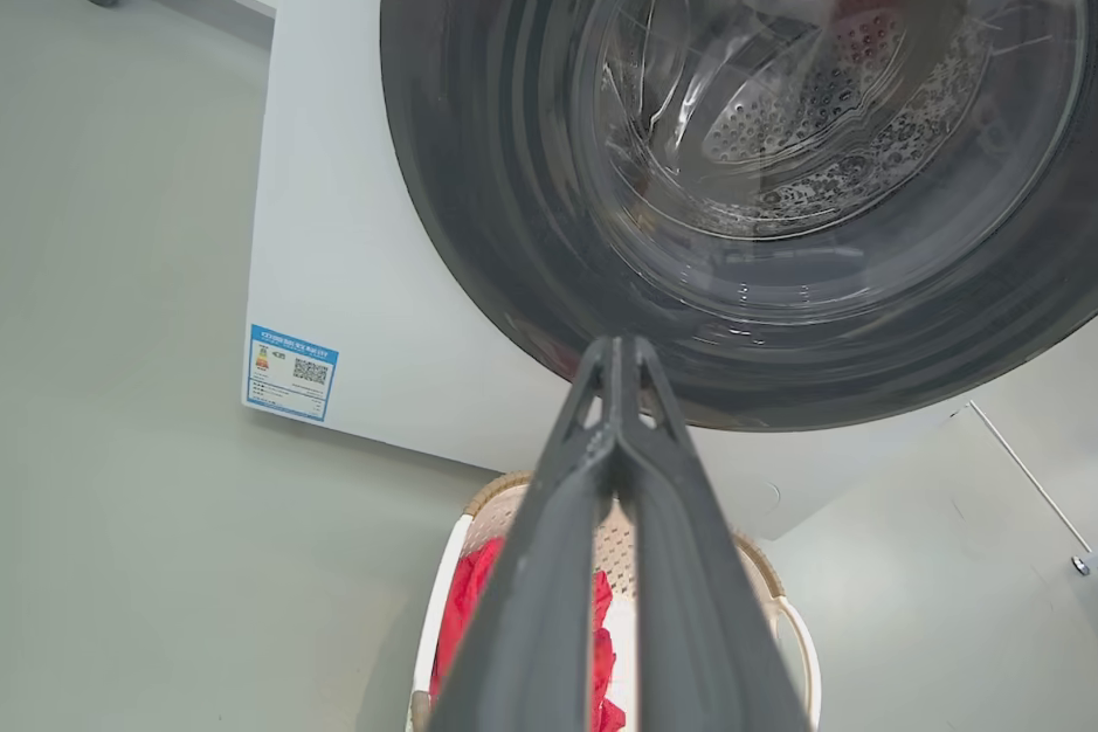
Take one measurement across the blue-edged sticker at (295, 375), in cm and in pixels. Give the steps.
Actual size ≈ 7.7 cm
Edge pixels: (248, 362), (330, 385)
Apparent size = √((330 - 248)² + (385 - 362)²) = 85 px
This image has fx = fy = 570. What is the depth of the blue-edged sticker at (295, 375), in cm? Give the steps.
Distance = focal length · actual size / apparent size = 570 · 7.7 / 85 = 51.6 cm
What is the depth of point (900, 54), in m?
0.353
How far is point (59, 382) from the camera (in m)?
0.478
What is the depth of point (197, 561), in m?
0.447
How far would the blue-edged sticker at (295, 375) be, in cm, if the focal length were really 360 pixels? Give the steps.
Distance = focal length · actual size / apparent size = 360 · 7.7 / 85 = 32.6 cm
